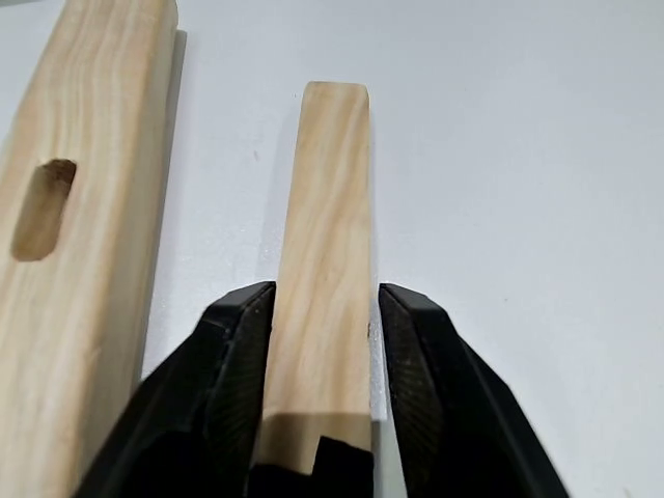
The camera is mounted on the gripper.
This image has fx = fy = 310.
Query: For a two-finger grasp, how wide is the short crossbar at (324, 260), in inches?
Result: 1.0in.
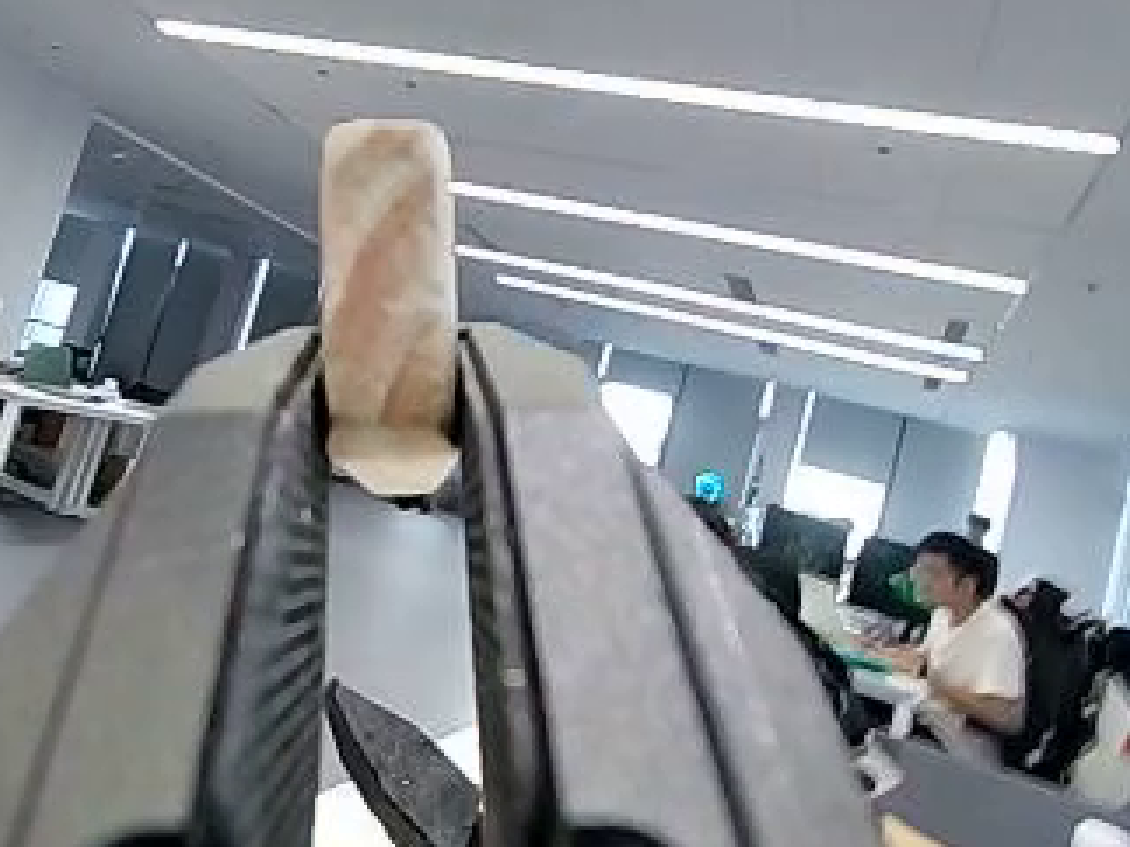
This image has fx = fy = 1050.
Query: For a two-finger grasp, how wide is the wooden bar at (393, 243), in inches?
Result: 0.5in.
